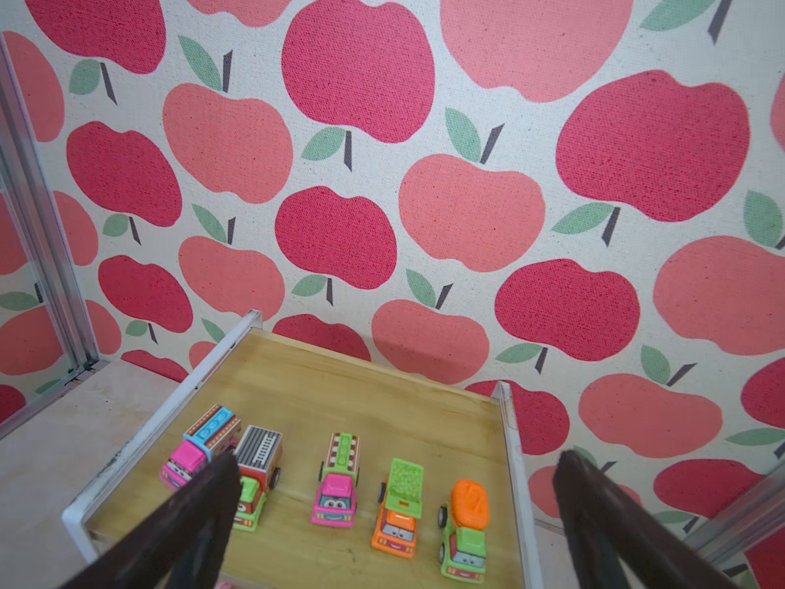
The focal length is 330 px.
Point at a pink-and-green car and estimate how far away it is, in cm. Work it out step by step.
Position in the image: (335, 499)
Endpoints: (318, 477), (357, 482)
Apparent span = sqrt((357 - 318)^2 + (482 - 477)^2) = 39 px
Physical span ≈ 2.8 cm
Depth = focal length * physical span / apparent span = 330 * 2.8 / 39 = 23.7 cm
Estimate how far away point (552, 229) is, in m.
0.42
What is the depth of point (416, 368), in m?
0.55
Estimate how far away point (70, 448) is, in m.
0.54
